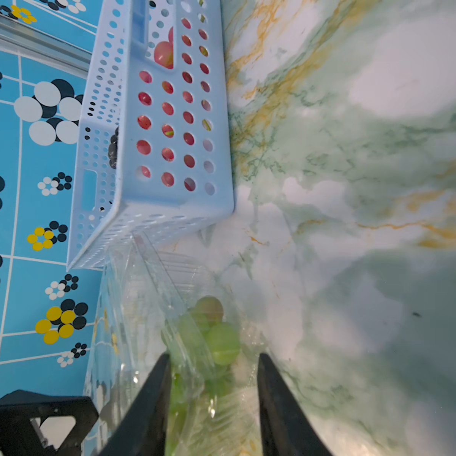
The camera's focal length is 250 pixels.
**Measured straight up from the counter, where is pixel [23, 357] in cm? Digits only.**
12

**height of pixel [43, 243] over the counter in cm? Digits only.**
11

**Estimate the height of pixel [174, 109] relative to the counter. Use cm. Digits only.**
5

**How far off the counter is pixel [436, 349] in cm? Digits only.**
0

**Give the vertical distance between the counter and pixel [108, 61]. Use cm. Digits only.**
6

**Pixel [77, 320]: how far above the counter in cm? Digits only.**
2

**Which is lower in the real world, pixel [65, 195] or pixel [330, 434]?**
pixel [330, 434]

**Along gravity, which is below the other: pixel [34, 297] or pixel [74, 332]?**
pixel [74, 332]

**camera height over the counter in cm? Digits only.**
11

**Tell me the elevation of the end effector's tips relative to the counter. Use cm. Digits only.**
5

